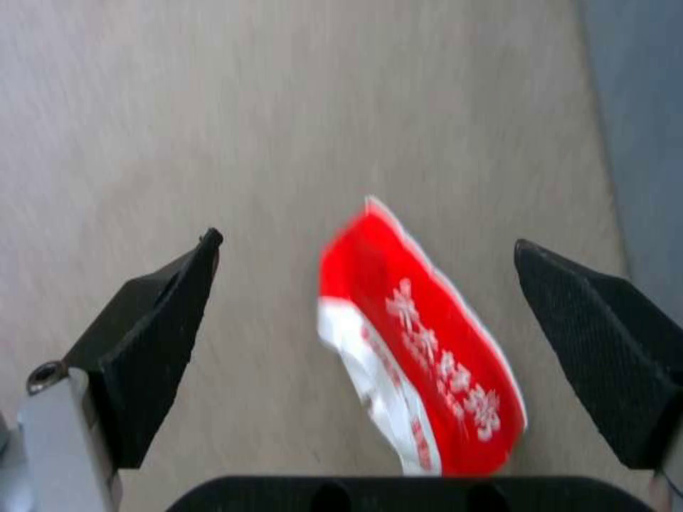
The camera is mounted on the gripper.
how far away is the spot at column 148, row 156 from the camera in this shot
25.1 centimetres
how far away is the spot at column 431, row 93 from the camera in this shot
28.6 centimetres
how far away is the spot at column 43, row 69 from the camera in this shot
27.4 centimetres
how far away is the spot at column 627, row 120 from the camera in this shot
24.9 centimetres
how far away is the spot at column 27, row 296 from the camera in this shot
21.3 centimetres
